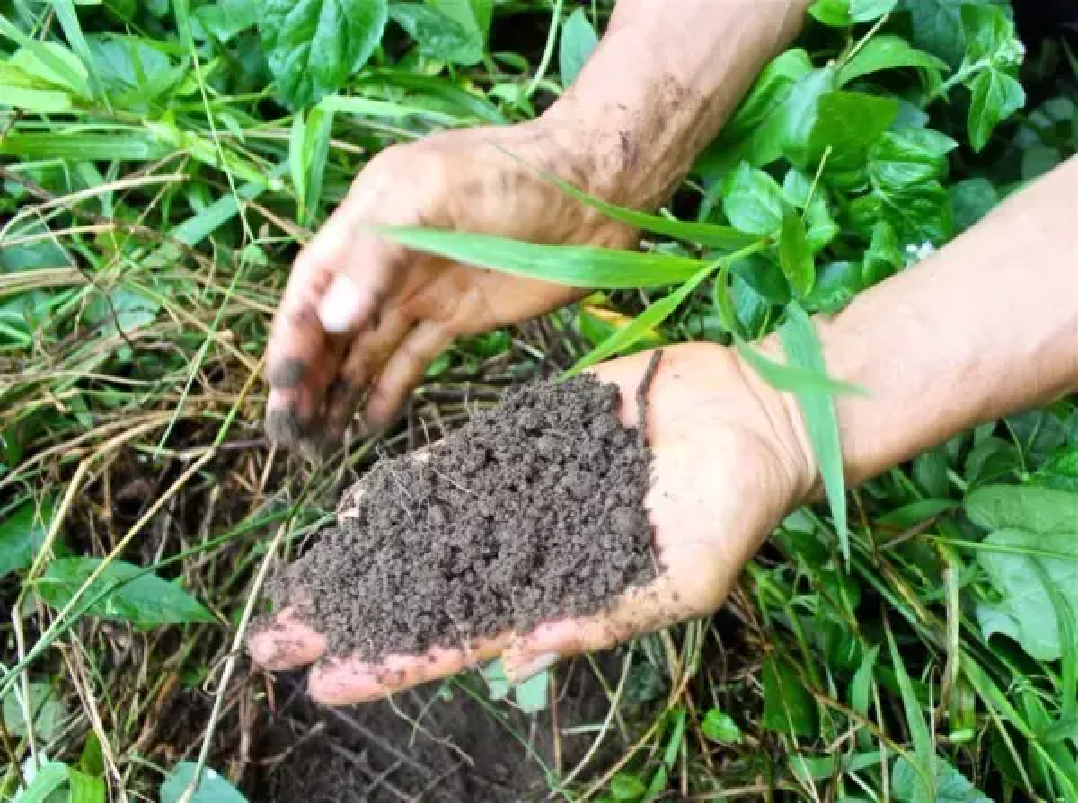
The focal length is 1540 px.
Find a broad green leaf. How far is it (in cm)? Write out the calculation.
Position in the image: (548, 259)
Opposite edges: (376, 230), (689, 277)
Span in pixels = √((689 - 376)² + (277 - 230)²) = 317 px
Real span ≈ 9.0 cm
Depth = focal length · real span / span in pixels = 1540 · 9.0 / 317 = 43.7 cm
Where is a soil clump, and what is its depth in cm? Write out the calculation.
Position in the image: (484, 527)
Opposite edges: (300, 613), (645, 451)
Span in pixels = √((645 - 300)² + (613 - 451)²) = 381 px
Real span ≈ 11.5 cm
Depth = focal length · real span / span in pixels = 1540 · 11.5 / 381 = 46.5 cm
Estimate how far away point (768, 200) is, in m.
0.513
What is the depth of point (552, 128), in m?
0.519
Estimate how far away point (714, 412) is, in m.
0.480
